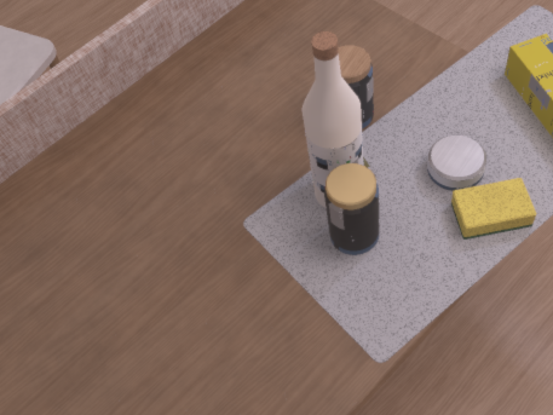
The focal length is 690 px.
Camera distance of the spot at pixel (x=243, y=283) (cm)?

~98.4 cm

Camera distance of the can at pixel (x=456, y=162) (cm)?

~100.5 cm

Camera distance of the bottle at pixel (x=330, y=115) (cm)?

~86.2 cm

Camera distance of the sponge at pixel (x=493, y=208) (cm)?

~95.6 cm

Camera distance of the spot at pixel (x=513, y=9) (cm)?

~220.8 cm

